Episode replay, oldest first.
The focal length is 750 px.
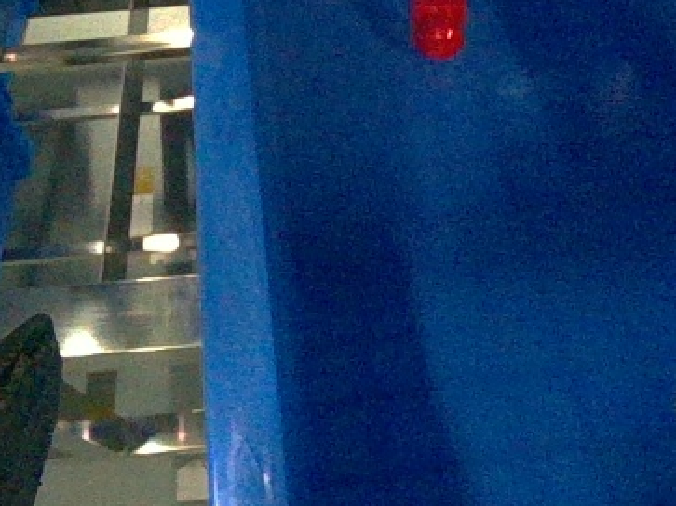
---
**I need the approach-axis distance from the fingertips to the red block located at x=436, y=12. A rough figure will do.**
0.37 m.

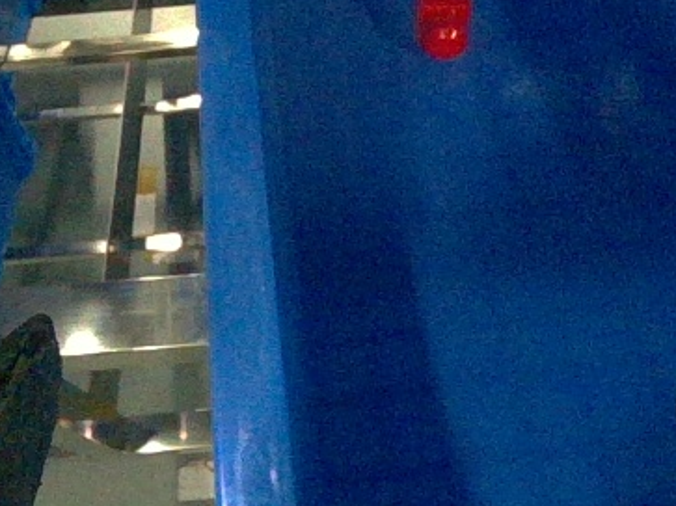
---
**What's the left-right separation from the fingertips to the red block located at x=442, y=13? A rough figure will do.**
Right 0.07 m.

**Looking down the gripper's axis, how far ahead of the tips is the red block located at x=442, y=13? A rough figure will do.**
0.37 m.

